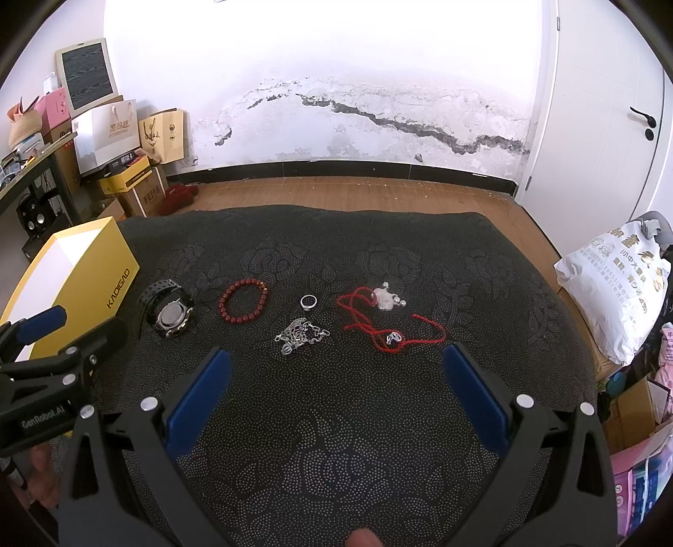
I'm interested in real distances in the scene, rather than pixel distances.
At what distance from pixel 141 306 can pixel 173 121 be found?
154.1 centimetres

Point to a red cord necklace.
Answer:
(386, 299)

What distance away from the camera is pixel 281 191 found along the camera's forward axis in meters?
1.421

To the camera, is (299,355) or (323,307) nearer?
(299,355)

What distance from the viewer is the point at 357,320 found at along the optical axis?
0.285 metres

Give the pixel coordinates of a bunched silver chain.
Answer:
(300, 335)

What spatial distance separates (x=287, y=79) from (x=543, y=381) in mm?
1601

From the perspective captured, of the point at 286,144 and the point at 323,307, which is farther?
the point at 286,144

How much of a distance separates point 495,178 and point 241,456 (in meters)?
1.921

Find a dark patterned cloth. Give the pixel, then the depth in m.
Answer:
[337, 442], 0.194 m

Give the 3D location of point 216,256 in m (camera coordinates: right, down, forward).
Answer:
(-0.184, -0.029, 0.361)

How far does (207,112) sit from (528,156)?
6.894 feet

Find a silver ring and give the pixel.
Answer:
[308,301]

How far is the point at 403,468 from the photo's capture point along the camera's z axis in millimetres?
174

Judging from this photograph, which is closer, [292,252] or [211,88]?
[292,252]

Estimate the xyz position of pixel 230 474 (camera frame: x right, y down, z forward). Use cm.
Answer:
(-9.6, 17.7, 16.4)

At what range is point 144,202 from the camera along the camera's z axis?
3.787ft

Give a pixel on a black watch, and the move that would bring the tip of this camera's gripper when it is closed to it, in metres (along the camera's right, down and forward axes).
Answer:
(168, 309), offset (-0.215, 0.007, 0.144)

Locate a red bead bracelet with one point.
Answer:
[244, 300]

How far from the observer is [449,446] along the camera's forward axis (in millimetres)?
183

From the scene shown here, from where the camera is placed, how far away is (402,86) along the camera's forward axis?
1.125 metres

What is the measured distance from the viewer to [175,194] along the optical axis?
1299 millimetres

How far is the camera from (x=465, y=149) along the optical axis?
1351 millimetres
